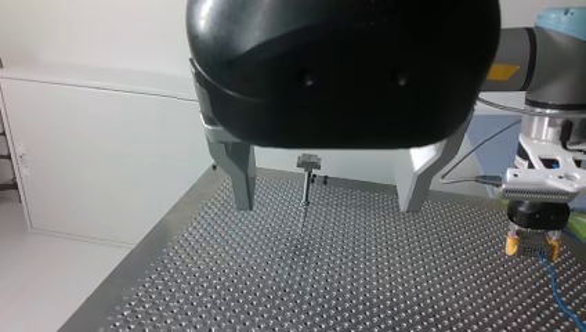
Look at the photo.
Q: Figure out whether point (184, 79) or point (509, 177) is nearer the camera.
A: Point (509, 177)
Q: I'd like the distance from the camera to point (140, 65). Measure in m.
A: 1.65 meters
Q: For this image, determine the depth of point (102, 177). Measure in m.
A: 1.70 meters
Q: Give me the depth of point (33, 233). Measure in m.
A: 1.91 meters
